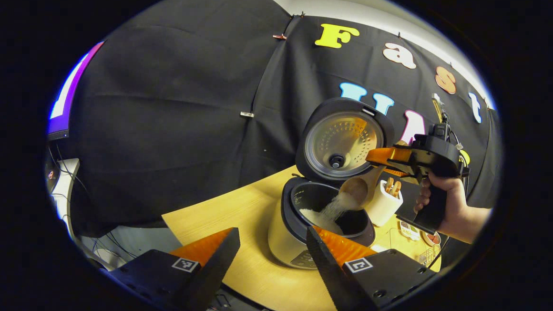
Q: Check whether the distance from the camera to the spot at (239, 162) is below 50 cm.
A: Nope
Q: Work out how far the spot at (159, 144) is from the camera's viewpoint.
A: 55.6 cm
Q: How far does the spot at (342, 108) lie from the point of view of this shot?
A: 29.6 cm
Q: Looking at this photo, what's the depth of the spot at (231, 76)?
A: 73.7 cm
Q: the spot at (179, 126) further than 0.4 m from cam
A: Yep
